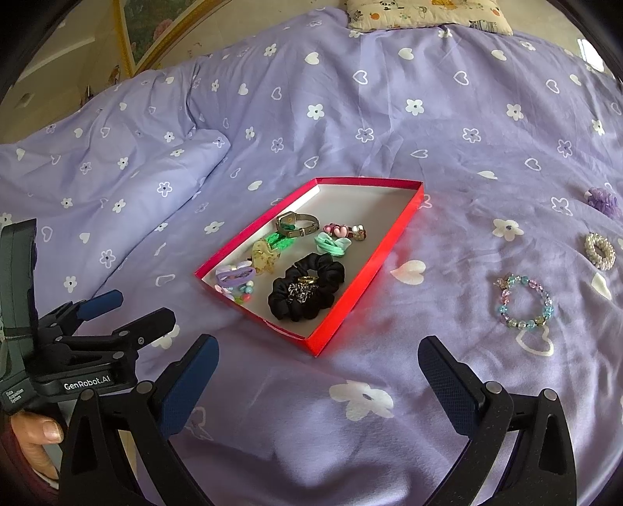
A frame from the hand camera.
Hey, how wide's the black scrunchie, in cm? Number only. 8.3
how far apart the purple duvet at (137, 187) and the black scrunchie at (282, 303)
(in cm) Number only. 59.0
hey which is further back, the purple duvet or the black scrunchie purple duvet
